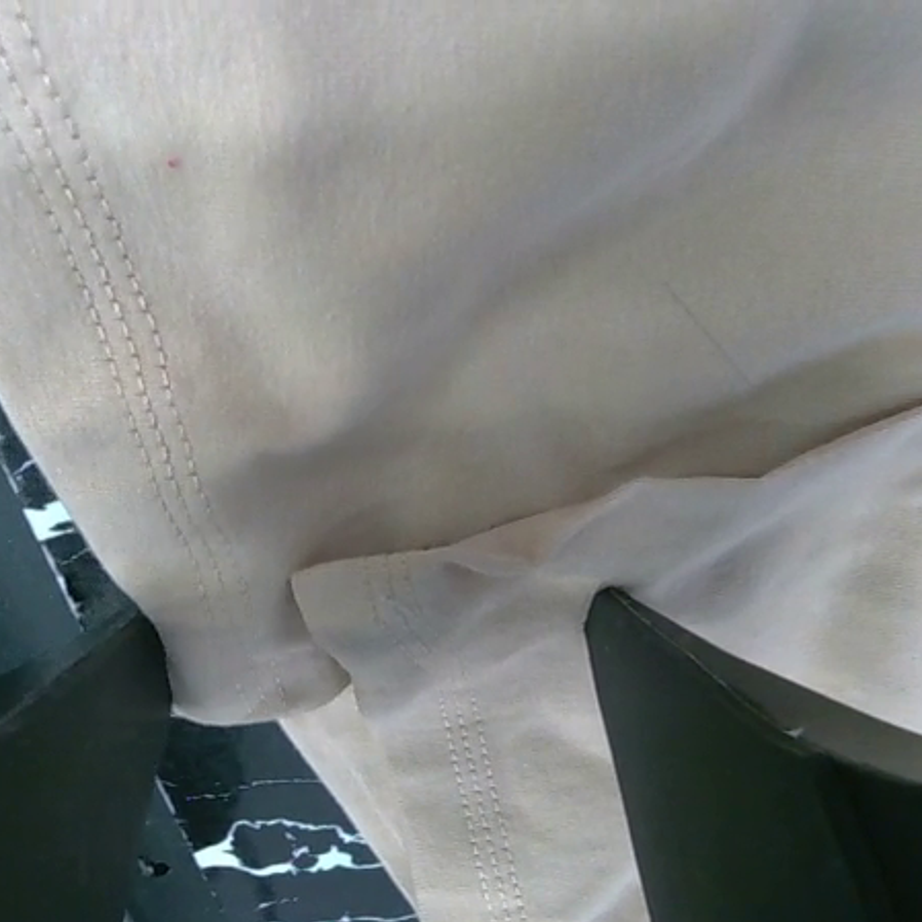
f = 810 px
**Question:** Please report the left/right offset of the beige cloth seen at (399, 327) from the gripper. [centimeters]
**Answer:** right: 0.3

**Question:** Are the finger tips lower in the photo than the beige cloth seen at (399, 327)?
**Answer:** yes

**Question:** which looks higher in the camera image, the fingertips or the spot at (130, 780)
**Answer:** the fingertips

